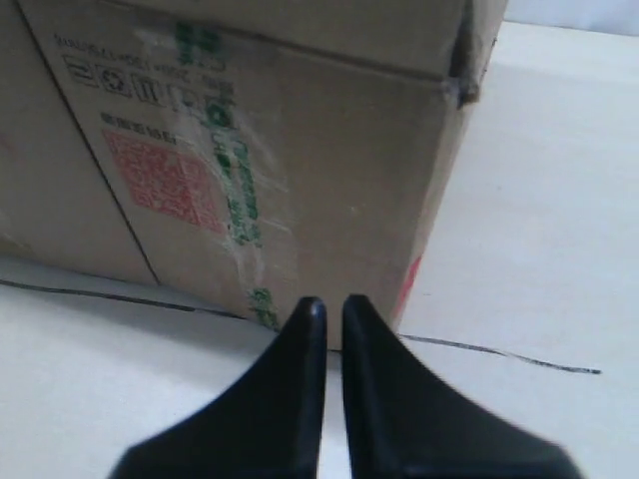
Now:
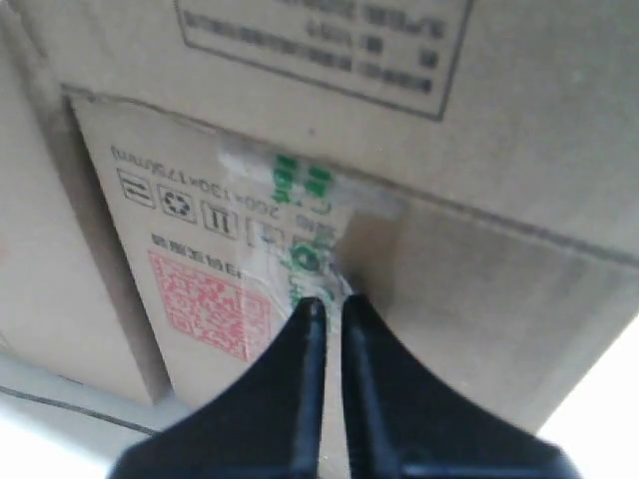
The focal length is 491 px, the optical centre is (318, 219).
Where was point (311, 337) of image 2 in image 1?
on the gripper
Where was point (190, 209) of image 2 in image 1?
[124, 83]
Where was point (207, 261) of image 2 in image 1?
[148, 132]
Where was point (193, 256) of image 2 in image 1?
[136, 129]
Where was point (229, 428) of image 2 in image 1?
on the gripper
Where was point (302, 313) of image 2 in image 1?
on the gripper
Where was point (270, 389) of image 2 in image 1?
on the gripper
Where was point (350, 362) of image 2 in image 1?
on the gripper
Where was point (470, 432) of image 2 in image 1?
on the gripper
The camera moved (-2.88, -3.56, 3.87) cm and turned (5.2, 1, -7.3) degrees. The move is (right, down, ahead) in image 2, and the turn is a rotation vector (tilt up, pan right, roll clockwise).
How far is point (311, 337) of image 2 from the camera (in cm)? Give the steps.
Match in image 1: it moves with the camera, so can't triangulate
Depth by eye ~ 9.4 cm
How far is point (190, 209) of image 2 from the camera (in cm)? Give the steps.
Match in image 1: (124, 83)
Lens distortion: small
With the camera's turn undone = (124, 83) rotated by (-5.2, -1, 7.3) degrees = (134, 106)
Parallax in y = 106 - 209 = -103 px
Pixels from centre = 106 - 219 = -113 px
Depth = (focal length * move down - pixels from centre * move ahead) / parallax = (491 * (-3.56) - (-113) * 3.87) / (-103) = (-1747.96 - (-437.31)) / (-103) = -1310.65 / (-103) = 12.7 cm
